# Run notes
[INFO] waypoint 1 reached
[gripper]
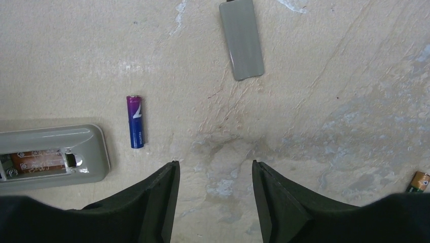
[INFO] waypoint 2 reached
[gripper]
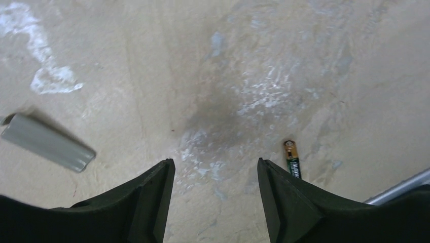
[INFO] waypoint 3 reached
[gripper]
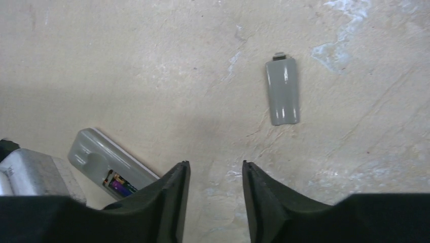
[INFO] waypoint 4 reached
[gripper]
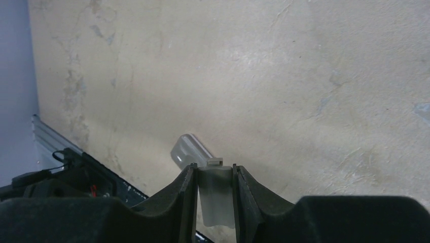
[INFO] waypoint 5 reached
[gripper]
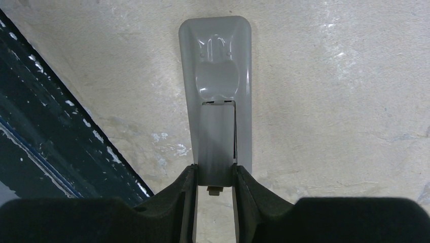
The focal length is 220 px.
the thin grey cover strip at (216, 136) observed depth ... 14.6 centimetres
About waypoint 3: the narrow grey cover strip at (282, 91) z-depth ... 18.8 centimetres
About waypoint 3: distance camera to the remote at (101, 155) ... 22.3 centimetres
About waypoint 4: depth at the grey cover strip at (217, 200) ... 15.5 centimetres
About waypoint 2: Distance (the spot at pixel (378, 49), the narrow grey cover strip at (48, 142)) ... 25.5 centimetres
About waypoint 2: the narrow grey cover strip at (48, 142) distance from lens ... 15.7 centimetres
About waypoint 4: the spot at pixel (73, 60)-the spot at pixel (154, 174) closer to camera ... the spot at pixel (154, 174)
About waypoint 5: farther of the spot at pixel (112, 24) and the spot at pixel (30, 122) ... the spot at pixel (30, 122)
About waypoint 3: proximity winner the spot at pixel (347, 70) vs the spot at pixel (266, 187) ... the spot at pixel (266, 187)
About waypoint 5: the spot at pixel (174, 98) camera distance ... 17.9 centimetres
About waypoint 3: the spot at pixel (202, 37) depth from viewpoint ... 19.8 centimetres
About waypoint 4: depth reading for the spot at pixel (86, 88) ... 43.3 centimetres
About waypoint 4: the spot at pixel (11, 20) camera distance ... 51.4 centimetres
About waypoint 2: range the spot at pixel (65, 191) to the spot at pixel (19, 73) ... 9.6 centimetres
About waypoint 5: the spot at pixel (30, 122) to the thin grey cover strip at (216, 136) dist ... 16.3 centimetres
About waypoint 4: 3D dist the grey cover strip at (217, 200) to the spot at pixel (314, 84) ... 13.9 centimetres
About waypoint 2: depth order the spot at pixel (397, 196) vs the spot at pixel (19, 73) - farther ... the spot at pixel (397, 196)
